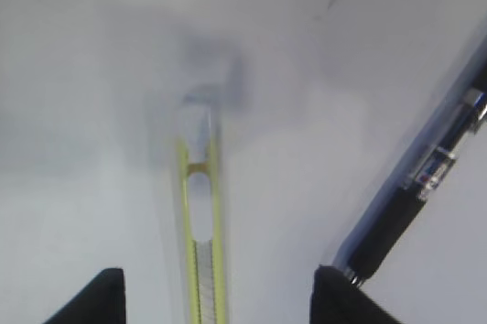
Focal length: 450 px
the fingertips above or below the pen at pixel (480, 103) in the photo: below
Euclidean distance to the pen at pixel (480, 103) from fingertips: 123 mm
